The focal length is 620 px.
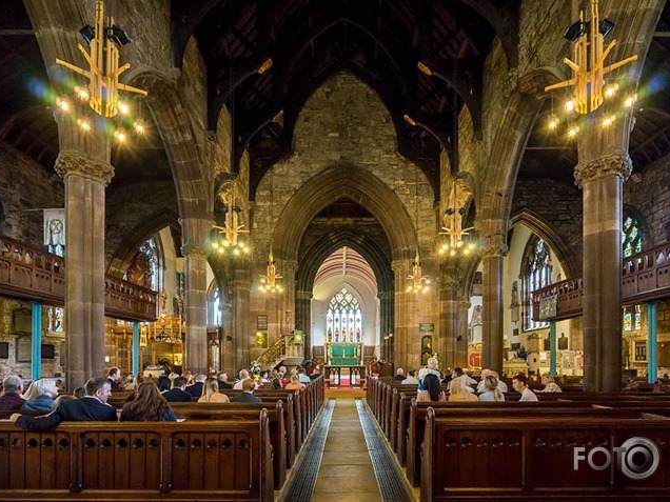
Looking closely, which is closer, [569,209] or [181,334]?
[569,209]

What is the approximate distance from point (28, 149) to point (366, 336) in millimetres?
35439

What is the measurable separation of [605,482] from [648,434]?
1.84 ft

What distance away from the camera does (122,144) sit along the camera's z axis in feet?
67.1

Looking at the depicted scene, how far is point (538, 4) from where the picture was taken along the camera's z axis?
1306 centimetres

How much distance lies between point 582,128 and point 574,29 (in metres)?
2.62

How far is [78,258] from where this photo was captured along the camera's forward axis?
9.85 m

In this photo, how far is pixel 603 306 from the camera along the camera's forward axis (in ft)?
32.4

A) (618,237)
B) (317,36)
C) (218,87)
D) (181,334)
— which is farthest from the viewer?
(181,334)

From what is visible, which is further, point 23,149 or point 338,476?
point 23,149

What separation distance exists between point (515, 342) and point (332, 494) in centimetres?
2765

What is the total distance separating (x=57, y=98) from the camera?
30.9ft

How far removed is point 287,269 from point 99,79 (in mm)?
19523

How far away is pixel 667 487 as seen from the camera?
5225mm

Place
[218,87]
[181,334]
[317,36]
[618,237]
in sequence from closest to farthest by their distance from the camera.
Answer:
1. [618,237]
2. [218,87]
3. [317,36]
4. [181,334]

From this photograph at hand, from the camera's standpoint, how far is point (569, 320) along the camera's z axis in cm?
2558

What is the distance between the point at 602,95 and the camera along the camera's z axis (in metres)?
6.94

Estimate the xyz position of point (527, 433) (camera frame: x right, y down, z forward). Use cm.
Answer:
(164, 156, 525)

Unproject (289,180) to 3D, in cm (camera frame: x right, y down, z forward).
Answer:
(-192, -297, 2602)

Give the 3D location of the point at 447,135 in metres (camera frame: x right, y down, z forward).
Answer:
(4.01, -4.14, 21.98)

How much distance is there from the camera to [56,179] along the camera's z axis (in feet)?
69.2

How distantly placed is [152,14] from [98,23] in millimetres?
6320

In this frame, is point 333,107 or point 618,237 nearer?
point 618,237
